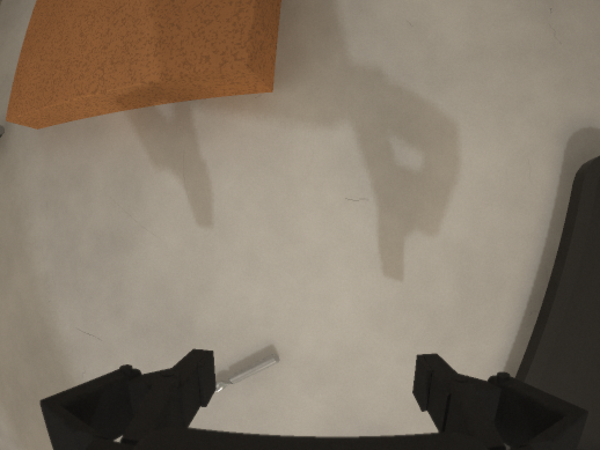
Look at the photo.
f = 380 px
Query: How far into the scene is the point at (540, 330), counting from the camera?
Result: 6 in
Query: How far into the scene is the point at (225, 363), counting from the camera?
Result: 8 in
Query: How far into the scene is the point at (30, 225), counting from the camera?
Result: 10 in
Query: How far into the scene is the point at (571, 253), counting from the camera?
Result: 6 in
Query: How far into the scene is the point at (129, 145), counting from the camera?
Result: 9 in
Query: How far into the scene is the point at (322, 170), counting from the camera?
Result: 7 in
